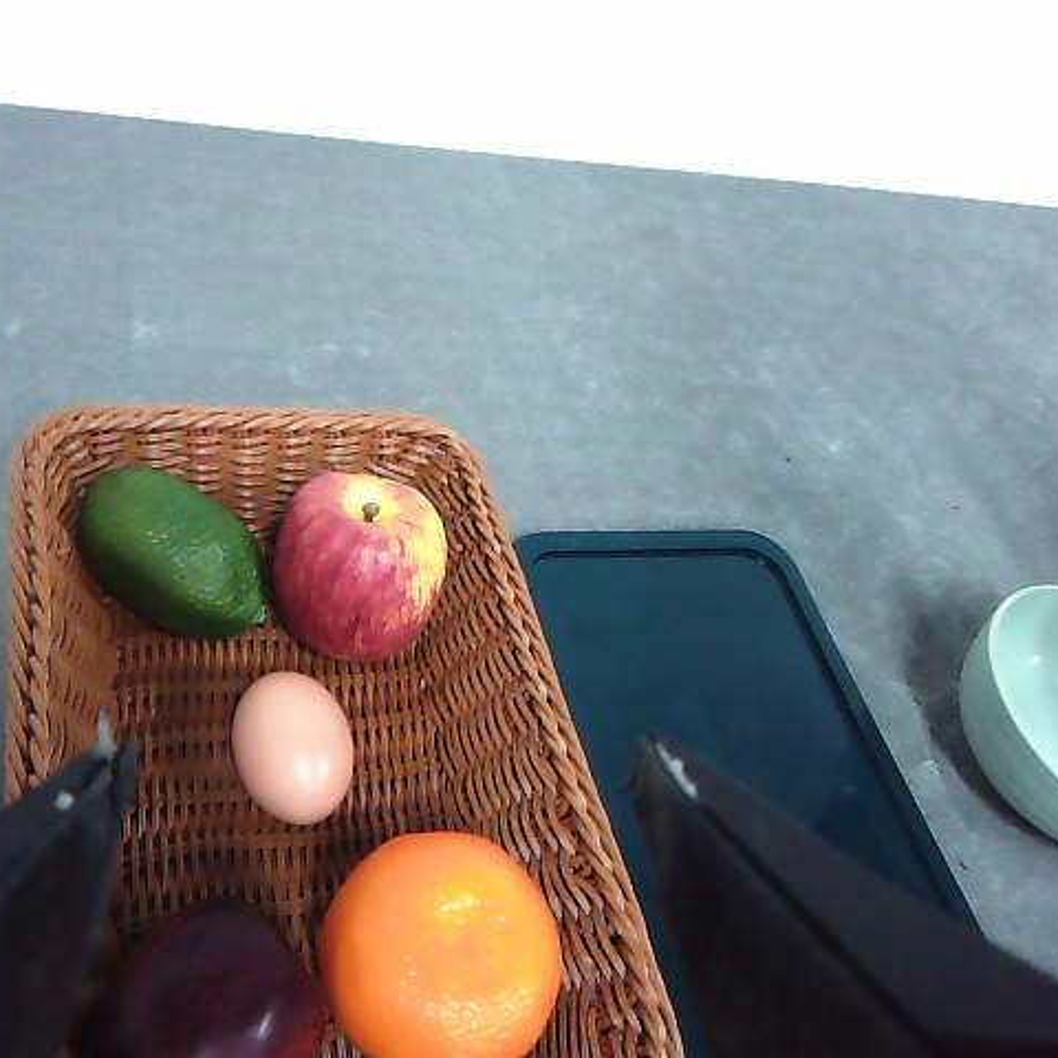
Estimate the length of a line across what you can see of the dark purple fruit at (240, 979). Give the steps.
Real span ≈ 5.7 cm
Endpoints: (113, 979), (311, 979)
Span in pixels = 311 - 113 = 198 px
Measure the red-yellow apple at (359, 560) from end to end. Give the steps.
Real span ≈ 7.3 cm
Endpoints: (331, 652), (384, 479)
Span in pixels = √((384 - 331)² + (652 - 479)²) = 181 px
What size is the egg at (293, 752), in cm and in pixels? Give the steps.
Real span ≈ 5.5 cm
Endpoints: (293, 673), (293, 823)
Span in pixels = 823 - 673 = 150 px
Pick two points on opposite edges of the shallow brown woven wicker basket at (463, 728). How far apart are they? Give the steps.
Real span ≈ 19.8 cm
Endpoints: (9, 724), (576, 735)
Span in pixels = √((576 - 9)² + (735 - 724)²) = 567 px
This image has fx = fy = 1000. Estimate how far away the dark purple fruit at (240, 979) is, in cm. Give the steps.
Depth = focal length · real span / span in pixels = 1000 · 5.7 / 198 = 28.8 cm
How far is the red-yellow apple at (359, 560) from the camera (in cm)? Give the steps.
Depth = focal length · real span / span in pixels = 1000 · 7.3 / 181 = 40.3 cm
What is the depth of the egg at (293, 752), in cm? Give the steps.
Depth = focal length · real span / span in pixels = 1000 · 5.5 / 150 = 36.7 cm
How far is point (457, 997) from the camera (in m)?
0.297
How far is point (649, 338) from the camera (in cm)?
64.1
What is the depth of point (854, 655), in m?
0.514
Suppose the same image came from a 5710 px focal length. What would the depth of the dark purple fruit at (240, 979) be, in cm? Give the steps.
Depth = focal length · real span / span in pixels = 5710 · 5.7 / 198 = 164.4 cm
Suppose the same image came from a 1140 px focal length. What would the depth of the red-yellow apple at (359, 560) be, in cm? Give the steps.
Depth = focal length · real span / span in pixels = 1140 · 7.3 / 181 = 46.0 cm
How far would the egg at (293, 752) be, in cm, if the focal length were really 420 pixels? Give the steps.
Depth = focal length · real span / span in pixels = 420 · 5.5 / 150 = 15.4 cm
